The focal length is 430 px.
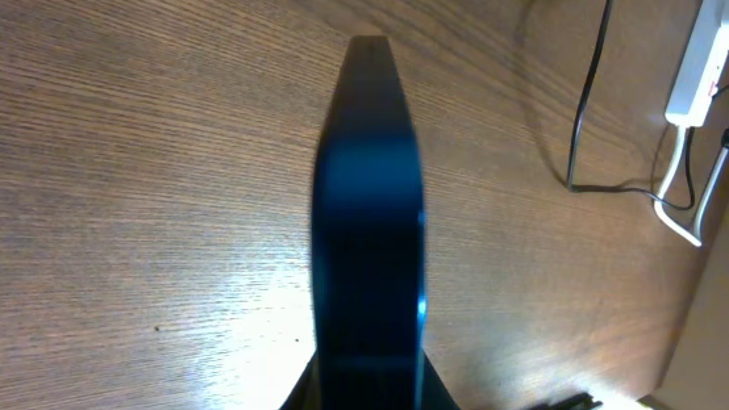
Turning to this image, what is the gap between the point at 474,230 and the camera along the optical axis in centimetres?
33.2

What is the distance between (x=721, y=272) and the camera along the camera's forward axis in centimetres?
74.3

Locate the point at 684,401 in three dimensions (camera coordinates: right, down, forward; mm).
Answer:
(585, 359, 769)

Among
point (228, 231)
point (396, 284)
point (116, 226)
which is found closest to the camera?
point (396, 284)

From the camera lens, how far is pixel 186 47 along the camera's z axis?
0.181 meters

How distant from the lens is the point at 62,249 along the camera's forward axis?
0.578 feet

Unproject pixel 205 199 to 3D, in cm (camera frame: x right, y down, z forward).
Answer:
(-7.5, -0.3, 20.5)

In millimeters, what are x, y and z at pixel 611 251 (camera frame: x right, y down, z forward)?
(292, 55, 499)

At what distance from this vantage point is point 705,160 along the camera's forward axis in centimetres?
60.6

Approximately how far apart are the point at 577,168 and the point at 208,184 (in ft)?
1.114

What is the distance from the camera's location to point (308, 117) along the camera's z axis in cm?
22.3

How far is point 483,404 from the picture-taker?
415 mm

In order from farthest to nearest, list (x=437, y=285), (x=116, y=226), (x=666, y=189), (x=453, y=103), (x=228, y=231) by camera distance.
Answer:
(x=666, y=189)
(x=437, y=285)
(x=453, y=103)
(x=228, y=231)
(x=116, y=226)

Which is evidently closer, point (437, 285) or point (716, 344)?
point (437, 285)

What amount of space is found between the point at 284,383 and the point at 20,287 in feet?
0.486

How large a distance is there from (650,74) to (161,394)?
0.516 m

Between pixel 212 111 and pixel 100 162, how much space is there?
0.050 meters

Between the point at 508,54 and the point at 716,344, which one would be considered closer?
the point at 508,54

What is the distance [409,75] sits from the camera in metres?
0.254

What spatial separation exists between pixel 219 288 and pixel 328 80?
0.122 metres

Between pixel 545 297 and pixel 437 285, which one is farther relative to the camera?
pixel 545 297

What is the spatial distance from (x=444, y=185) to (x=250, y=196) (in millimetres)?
139

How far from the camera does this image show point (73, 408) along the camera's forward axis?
196 millimetres
